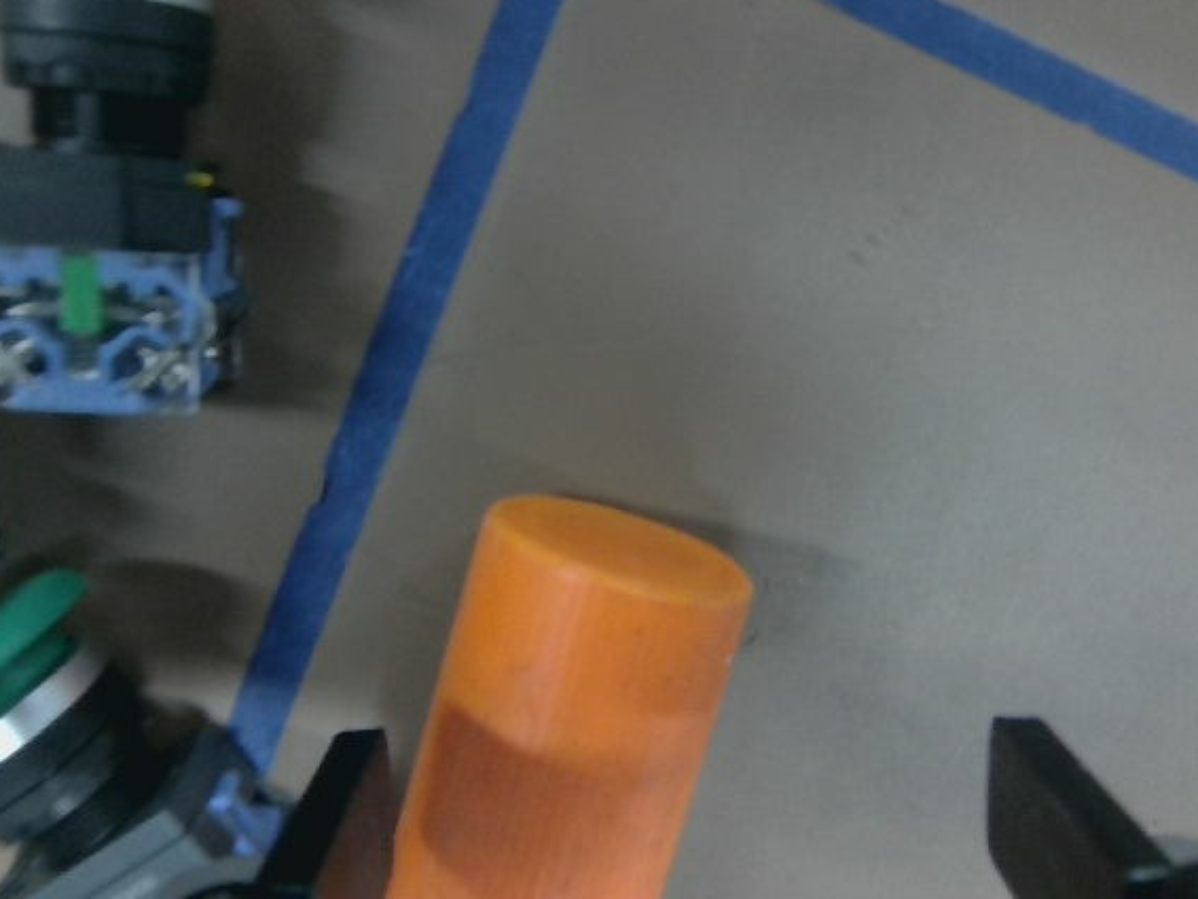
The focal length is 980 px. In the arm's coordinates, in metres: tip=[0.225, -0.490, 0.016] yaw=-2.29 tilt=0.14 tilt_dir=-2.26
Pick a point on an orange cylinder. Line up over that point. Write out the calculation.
Orange cylinder: at (566, 701)
Spot straight below the gripper: (680, 746)
Offset right in the image ~ -0.020 m
Offset up in the image ~ 0.013 m
Image right, in the arm's axes = (cos(yaw), sin(yaw)) = (cos(-2.29), sin(-2.29)) = (-0.659, -0.752)
Image up, in the arm's axes = (-sin(yaw), cos(yaw)) = (0.752, -0.659)
Move = offset right * image right + offset up * image up = -0.020 * (-0.659, -0.752) + 0.013 * (0.752, -0.659) = (0.023, 0.006) m
New position = tip + move = (0.225, -0.490) + (0.023, 0.006) = (0.248, -0.484) m
Distance to move = sqrt(0.023**2 + 0.006**2) = 0.024 m
Lined up before the move (within 0.02 m)? 0.024 >= 0.02, so no
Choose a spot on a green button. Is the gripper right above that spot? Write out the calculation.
Green button: at (9, 701)
Spot straight below the gripper: (680, 746)
Offset right in the image ~ -0.102 m
Offset up in the image ~ 0.016 m
Image right, in the arm's axes = (cos(yaw), sin(yaw)) = (cos(-2.29), sin(-2.29)) = (-0.659, -0.752)
Image up, in the arm's axes = (-sin(yaw), cos(yaw)) = (0.752, -0.659)
Move = offset right * image right + offset up * image up = -0.102 * (-0.659, -0.752) + 0.016 * (0.752, -0.659) = (0.079, 0.066) m
New position = tip + move = (0.225, -0.490) + (0.079, 0.066) = (0.304, -0.424) m
Distance to move = sqrt(0.079**2 + 0.066**2) = 0.103 m
Lined up (within 0.02 m)? 0.103 >= 0.02, so no
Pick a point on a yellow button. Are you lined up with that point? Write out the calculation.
Yellow button: at (94, 140)
Spot straight below the gripper: (680, 746)
Offset right in the image ~ -0.086 m
Offset up in the image ~ 0.098 m
Image right, in the arm's axes = (cos(yaw), sin(yaw)) = (cos(-2.29), sin(-2.29)) = (-0.659, -0.752)
Image up, in the arm's axes = (-sin(yaw), cos(yaw)) = (0.752, -0.659)
Move = offset right * image right + offset up * image up = -0.086 * (-0.659, -0.752) + 0.098 * (0.752, -0.659) = (0.130, 0.000) m
New position = tip + move = (0.225, -0.490) + (0.130, 0.000) = (0.355, -0.490) m
Distance to move = sqrt(0.130**2 + 0.000**2) = 0.130 m
Lined up (within 0.02 m)? 0.130 >= 0.02, so no
